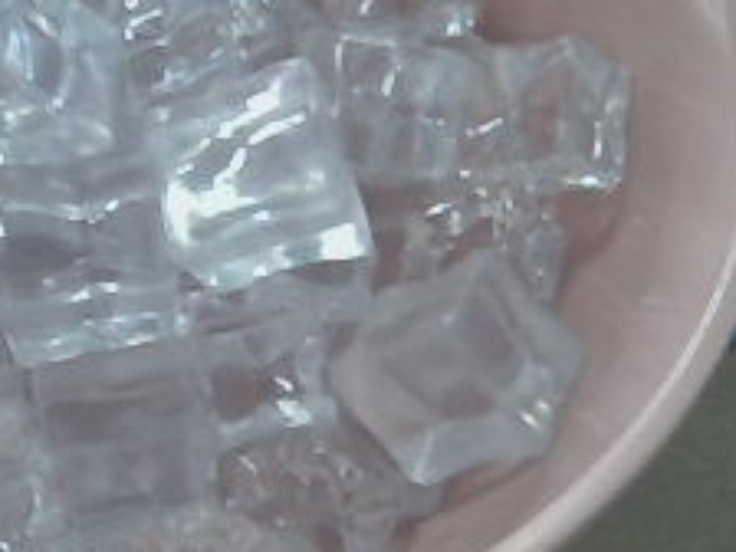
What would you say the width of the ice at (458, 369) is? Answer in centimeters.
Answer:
3 centimeters.
